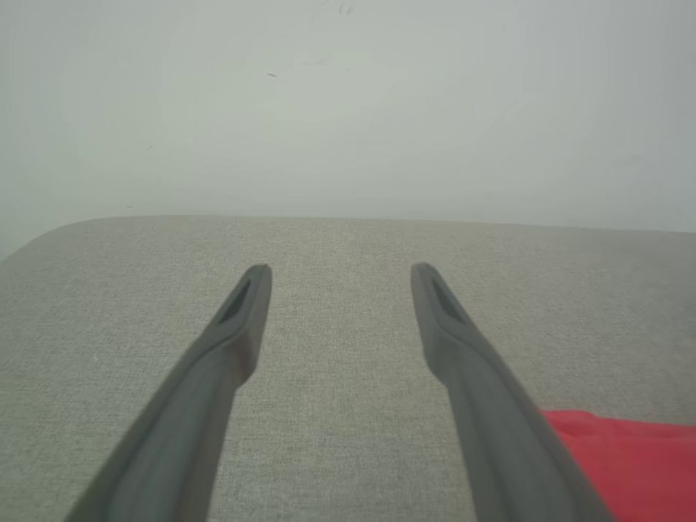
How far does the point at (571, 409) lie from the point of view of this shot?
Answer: Looks like 23.3 cm.
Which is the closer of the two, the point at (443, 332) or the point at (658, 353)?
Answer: The closer one is the point at (443, 332).
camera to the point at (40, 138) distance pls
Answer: I'd estimate 57.5 cm.
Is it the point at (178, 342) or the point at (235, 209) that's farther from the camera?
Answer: It would be the point at (235, 209).
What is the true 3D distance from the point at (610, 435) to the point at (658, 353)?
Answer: Roughly 12.1 cm.
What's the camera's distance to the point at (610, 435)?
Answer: That's 21.4 cm.
